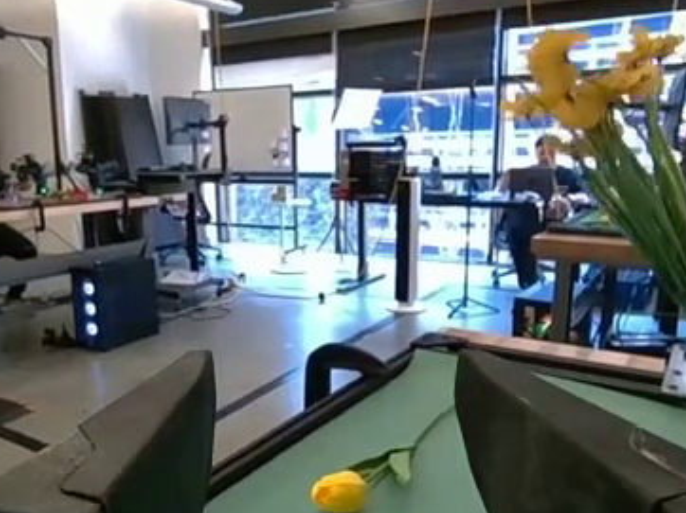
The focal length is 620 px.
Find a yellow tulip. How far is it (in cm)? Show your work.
Location: (338, 493)
Edges: (311, 492), (366, 492)
Span in the image = 366 - 311 = 55 px
True span ~ 4.2 cm
Depth = focal length * true span / span in the image = 620 * 4.2 / 55 = 47.3 cm
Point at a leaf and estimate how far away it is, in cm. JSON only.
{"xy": [400, 457], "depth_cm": 53.3}
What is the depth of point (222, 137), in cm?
426.3
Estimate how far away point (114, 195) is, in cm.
358.9
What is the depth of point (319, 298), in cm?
435.6
